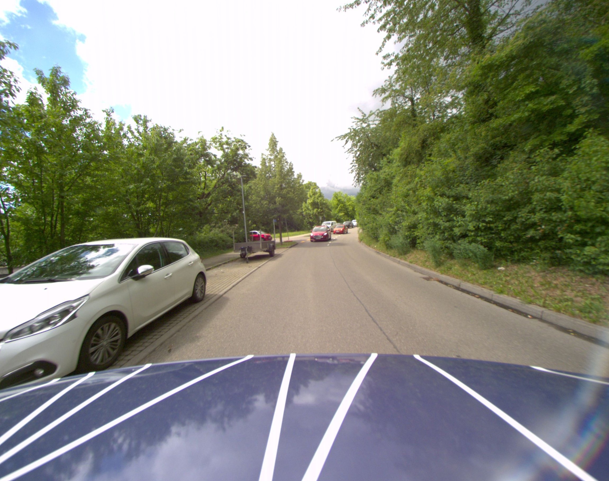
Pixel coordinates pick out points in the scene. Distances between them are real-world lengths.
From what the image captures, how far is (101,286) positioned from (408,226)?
973cm

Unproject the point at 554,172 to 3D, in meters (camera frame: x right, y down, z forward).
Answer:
(4.61, -1.26, 4.66)

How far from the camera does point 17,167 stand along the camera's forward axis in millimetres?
7636

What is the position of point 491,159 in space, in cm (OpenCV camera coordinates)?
(507, -222, 677)

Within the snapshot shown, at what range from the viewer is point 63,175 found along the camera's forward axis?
6477 mm

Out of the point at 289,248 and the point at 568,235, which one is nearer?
the point at 568,235

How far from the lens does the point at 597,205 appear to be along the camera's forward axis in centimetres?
384

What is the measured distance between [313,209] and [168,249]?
118 feet

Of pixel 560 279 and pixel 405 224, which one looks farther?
pixel 405 224

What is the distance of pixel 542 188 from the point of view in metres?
4.54

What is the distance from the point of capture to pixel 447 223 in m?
7.43

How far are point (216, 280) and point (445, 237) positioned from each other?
7.52 m

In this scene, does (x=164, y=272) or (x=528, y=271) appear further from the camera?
(x=528, y=271)

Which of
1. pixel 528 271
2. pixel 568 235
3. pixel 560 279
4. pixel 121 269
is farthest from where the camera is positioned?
pixel 528 271

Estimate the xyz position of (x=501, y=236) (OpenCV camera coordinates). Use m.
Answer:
(4.38, -0.09, 5.61)

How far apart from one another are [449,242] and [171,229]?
1573cm

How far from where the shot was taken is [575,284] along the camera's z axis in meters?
4.50

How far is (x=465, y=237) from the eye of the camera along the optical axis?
678cm

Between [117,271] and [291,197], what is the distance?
1643cm

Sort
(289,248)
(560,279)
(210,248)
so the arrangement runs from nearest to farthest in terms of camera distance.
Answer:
(560,279)
(210,248)
(289,248)

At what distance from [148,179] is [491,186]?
1212 cm

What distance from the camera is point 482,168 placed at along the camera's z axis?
736 centimetres

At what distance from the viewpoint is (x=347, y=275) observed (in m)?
8.68
